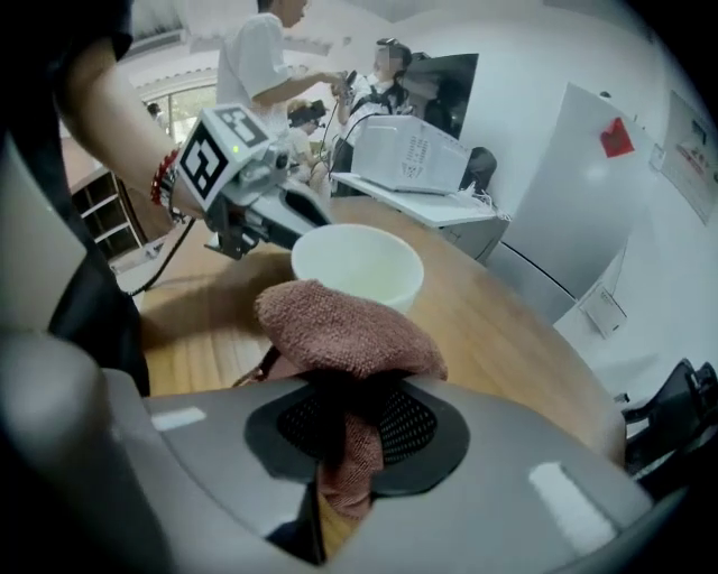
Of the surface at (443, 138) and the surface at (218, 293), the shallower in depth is the surface at (218, 293).
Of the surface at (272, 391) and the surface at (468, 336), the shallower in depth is the surface at (272, 391).
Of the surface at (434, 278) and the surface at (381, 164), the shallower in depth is the surface at (434, 278).
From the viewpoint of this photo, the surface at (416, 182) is 0.571 metres away.
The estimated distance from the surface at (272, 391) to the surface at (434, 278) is 0.273 metres.
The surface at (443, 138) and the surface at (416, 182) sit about 0.204 metres from each other.
